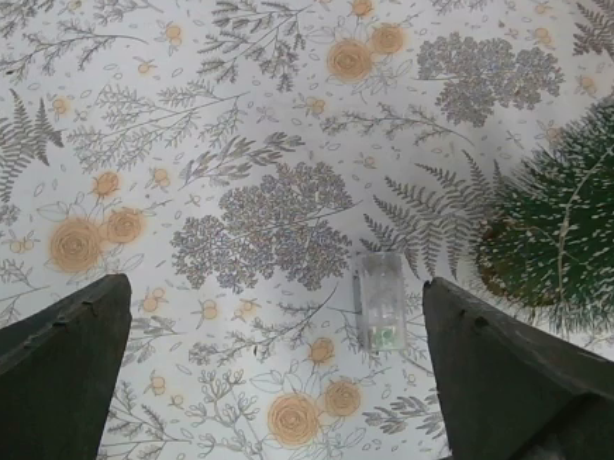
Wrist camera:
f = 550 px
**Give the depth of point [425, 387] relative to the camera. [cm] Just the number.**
43.7

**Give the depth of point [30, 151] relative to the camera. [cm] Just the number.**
44.6

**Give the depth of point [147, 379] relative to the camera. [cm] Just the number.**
42.2

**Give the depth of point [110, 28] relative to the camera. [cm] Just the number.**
47.0

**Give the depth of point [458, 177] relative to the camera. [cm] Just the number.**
47.0

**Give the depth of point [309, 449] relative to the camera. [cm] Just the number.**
42.2

